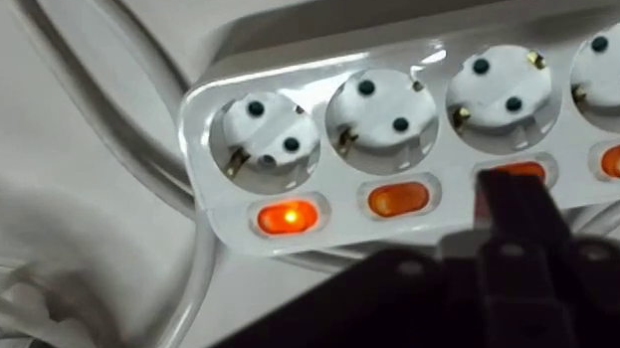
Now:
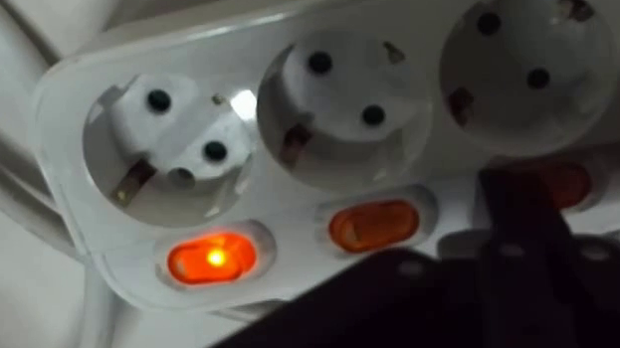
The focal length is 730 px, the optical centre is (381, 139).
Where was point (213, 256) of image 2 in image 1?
[288, 215]
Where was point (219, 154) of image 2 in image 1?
[293, 146]
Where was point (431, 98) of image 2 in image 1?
[440, 115]
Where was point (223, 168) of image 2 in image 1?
[296, 156]
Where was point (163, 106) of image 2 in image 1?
[258, 112]
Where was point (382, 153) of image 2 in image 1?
[406, 150]
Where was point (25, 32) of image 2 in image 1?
[161, 56]
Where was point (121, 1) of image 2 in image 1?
[229, 37]
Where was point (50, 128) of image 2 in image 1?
[189, 126]
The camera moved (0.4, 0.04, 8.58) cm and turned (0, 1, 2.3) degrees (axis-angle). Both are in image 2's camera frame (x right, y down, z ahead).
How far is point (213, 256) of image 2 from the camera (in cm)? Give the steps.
Match in image 1: (288, 215)
Lens distortion: small
With the camera's turn undone = (288, 215) rotated by (0, -1, -2.3) degrees = (278, 219)
Disparity in x = 278 - 213 = 65 px
Pixels from centre = 278 - 381 = -103 px
Depth = (focal length * move right - pixels from centre * move ahead) / disparity = (730 * 0.4 - (-103) * 8.58) / 65 = (292 - (-883.74)) / 65 = 1175.74 / 65 = 18.1 cm
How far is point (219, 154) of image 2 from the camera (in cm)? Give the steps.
Match in image 1: (293, 146)
Lens distortion: small
With the camera's turn undone = (293, 146) rotated by (0, -1, -2.3) degrees = (280, 150)
Disparity in x = 280 - 219 = 61 px
Pixels from centre = 280 - 381 = -101 px
Depth = (focal length * move right - pixels from centre * move ahead) / disparity = (730 * 0.4 - (-101) * 8.58) / 61 = (292 - (-866.58)) / 61 = 1158.58 / 61 = 19.0 cm
